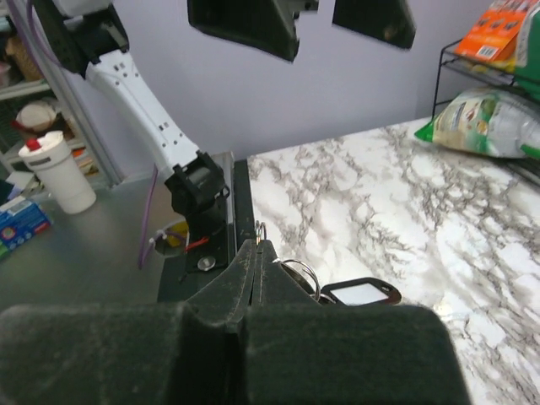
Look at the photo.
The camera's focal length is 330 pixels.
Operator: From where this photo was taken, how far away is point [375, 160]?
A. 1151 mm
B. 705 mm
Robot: B. 705 mm
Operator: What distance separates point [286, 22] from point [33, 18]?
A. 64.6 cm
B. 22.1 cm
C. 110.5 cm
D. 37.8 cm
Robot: A. 64.6 cm
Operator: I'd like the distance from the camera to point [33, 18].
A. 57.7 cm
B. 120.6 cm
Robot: A. 57.7 cm
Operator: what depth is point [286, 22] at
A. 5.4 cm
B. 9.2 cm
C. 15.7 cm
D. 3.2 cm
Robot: C. 15.7 cm
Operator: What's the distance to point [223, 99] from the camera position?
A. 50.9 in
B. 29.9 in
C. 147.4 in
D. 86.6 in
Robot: B. 29.9 in
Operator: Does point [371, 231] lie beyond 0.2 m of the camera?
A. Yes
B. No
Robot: A. Yes
